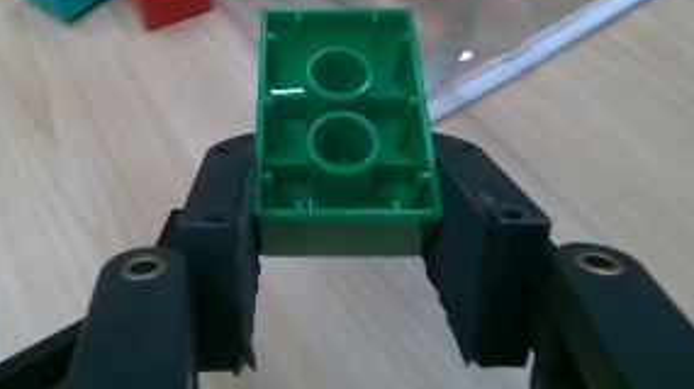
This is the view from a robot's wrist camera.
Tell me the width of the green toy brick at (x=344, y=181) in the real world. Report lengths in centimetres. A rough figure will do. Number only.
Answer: 3
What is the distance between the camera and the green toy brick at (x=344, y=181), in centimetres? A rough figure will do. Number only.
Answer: 9
